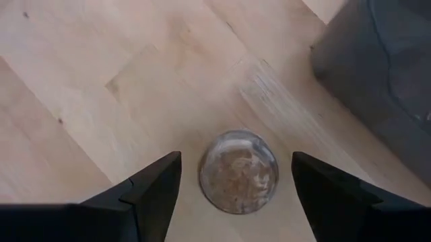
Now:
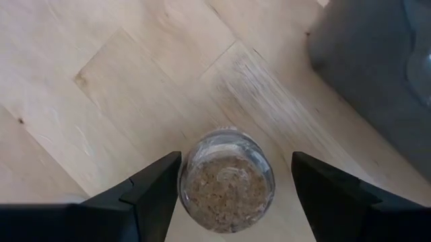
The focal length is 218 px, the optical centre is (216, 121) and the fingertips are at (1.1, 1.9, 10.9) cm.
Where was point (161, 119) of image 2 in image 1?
[181, 120]
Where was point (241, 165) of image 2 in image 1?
[251, 156]
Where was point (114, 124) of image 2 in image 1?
[140, 124]
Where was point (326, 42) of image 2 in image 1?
[326, 56]
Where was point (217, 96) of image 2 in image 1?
[231, 101]
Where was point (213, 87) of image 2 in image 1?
[227, 93]
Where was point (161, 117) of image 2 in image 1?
[181, 119]
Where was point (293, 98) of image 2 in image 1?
[298, 104]
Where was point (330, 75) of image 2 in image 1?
[332, 85]
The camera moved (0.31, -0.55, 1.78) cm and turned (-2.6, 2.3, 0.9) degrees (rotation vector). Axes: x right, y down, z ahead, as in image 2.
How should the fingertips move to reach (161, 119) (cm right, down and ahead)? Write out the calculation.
Match in image 1: (181, 120)
Lens distortion: small
Corrected for the turn = (181, 120) rotated by (2.6, -2.3, -0.9) degrees = (172, 111)
Shift in x = 172 - 161 = 11 px
Pixels from centre = 172 - 216 = -44 px
Depth = (focal length * move right - pixels from centre * move ahead) / shift = (218 * 0.31 - (-44) * 1.78) / 11 = (67.58 - (-78.32)) / 11 = 145.9 / 11 = 13.3 cm
Right of the camera = (x - centre x) * depth / focal length = (161 - 216) * 13.3 / 218 = -3.4 cm
Down from the camera = (y - centre y) * depth / focal length = (119 - 121) * 13.3 / 218 = -0.1 cm
From the fingertips = (right, down, depth) - fingertips = (-3.4, -0.1, 13.3) - (1.1, 1.9, 10.9) = (-4.5, -2.0, 2.4) cm
Between the fingers? no
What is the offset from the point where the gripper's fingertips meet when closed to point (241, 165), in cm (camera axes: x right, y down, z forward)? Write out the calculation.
Match in image 1: (251, 156)
Lens distortion: small
Corrected for the turn = (251, 156) rotated by (2.6, -2.3, -0.9) degrees = (242, 145)
Shift in y = 145 - 165 = -20 px
Pixels from centre = 145 - 121 = 24 px
Depth = (focal length * move down - pixels from centre * move ahead) / shift = (218 * (-0.55) - 24 * 1.78) / (-20) = (-119.9 - 42.72) / (-20) = -162.62 / (-20) = 8.1 cm
Right of the camera = (x - centre x) * depth / focal length = (241 - 216) * 8.1 / 218 = 0.9 cm
Down from the camera = (y - centre y) * depth / focal length = (165 - 121) * 8.1 / 218 = 1.6 cm
From the fingertips = (right, down, depth) - fingertips = (0.9, 1.6, 8.1) - (1.1, 1.9, 10.9) = (-0.2, -0.3, -2.8) cm
Between the fingers? maybe
